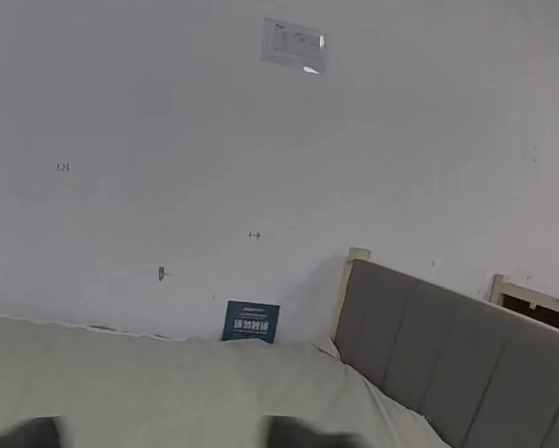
the surface at 194,224 depth from viewpoint: 1116mm
straight-line distance the surface at 108,429 to the surface at 194,224: 695mm
depth to the surface at 250,37: 1135mm
farther object (the surface at 354,308 | the surface at 377,48): The surface at 377,48
measured depth of the surface at 241,35: 1125mm
the surface at 220,145 camera distance: 1127mm
Euclidean the surface at 220,145–the surface at 354,308: 633mm
lens-to-surface at 108,429 distance: 512mm
